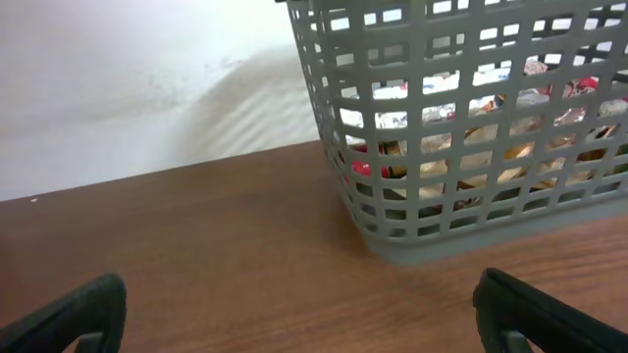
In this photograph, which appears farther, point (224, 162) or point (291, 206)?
point (224, 162)

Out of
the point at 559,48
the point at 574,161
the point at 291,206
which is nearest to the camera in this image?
the point at 559,48

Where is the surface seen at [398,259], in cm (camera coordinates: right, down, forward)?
(8.5, 8.3, 32.2)

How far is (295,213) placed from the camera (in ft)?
1.41

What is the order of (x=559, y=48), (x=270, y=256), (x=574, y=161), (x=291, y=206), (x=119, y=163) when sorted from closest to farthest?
1. (x=559, y=48)
2. (x=574, y=161)
3. (x=270, y=256)
4. (x=291, y=206)
5. (x=119, y=163)

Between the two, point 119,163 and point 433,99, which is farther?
point 119,163

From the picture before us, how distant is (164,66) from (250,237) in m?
0.34

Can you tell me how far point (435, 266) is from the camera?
1.040 ft

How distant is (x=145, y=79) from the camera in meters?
0.53

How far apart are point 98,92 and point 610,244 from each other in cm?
71.8

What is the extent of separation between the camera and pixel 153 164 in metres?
0.60

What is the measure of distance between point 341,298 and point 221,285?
13.0 centimetres

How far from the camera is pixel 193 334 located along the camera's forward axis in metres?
0.29

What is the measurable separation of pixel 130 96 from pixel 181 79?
9.1 centimetres

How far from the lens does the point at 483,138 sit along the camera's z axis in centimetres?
23.8

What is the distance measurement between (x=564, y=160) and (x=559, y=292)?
114 mm

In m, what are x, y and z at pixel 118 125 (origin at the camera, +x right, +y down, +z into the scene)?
(-0.347, -0.092, 0.559)

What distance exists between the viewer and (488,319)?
87mm

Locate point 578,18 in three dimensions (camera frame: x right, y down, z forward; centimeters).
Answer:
(16.2, -9.8, 19.4)

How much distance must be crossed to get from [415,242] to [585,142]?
0.16 metres

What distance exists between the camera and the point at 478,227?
29.9 cm

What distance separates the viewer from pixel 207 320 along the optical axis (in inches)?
11.83

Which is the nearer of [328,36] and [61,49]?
[328,36]
